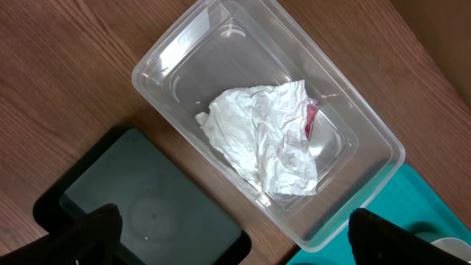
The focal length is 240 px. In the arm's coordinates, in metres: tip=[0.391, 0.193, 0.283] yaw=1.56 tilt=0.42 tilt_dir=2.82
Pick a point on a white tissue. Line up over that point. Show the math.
White tissue: at (252, 124)
Spot straight below the gripper: (210, 145)
Gap right in the picture ~ 0.058 m
Gap up in the picture ~ 0.033 m
Picture right, in the arm's axes = (cos(yaw), sin(yaw)) = (cos(1.56), sin(1.56)) = (0.011, 1.000)
Picture up, in the arm's axes = (-sin(yaw), cos(yaw)) = (-1.000, 0.011)
Move = gap right * picture right + gap up * picture up = 0.058 * (0.011, 1.000) + 0.033 * (-1.000, 0.011) = (-0.032, 0.058) m
Goal = tip + move = (0.391, 0.193) + (-0.032, 0.058) = (0.359, 0.251) m
Distance to move = sqrt((-0.032)**2 + 0.058**2) = 0.066 m
Lined up before moving (within 0.02 m)? 0.066 >= 0.02, so no
